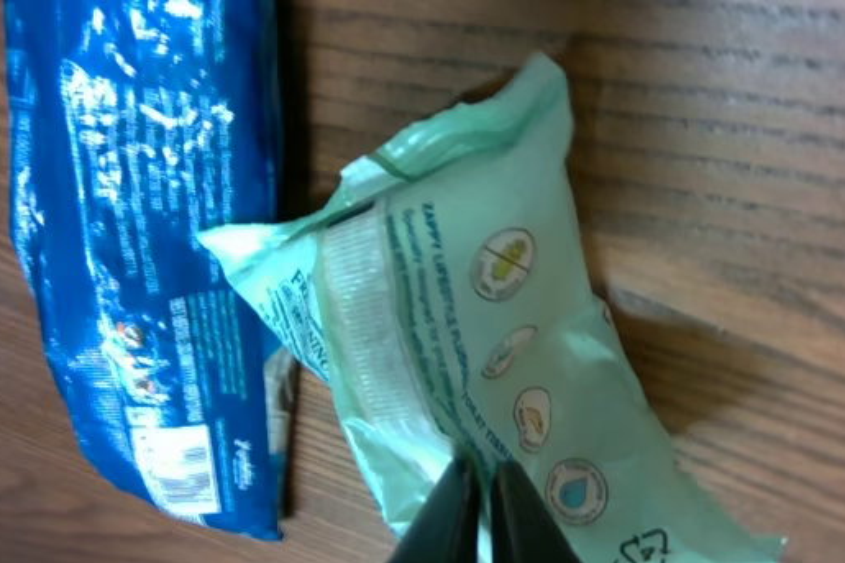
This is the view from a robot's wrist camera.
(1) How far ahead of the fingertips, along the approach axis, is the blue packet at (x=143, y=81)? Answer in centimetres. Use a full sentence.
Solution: Looking down the gripper's axis, the fingertips are behind the blue packet at (x=143, y=81) by 3.0 centimetres.
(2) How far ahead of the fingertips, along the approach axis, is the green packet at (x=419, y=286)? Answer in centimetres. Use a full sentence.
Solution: Looking down the gripper's axis, the fingertips are behind the green packet at (x=419, y=286) by 0.9 centimetres.
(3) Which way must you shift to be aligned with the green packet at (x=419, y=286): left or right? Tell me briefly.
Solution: The green packet at (x=419, y=286) lies to the gripper's left.
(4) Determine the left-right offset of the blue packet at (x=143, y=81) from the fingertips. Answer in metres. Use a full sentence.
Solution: For the fingers to line up with the blue packet at (x=143, y=81), the hand should shift 0.061 metres left.
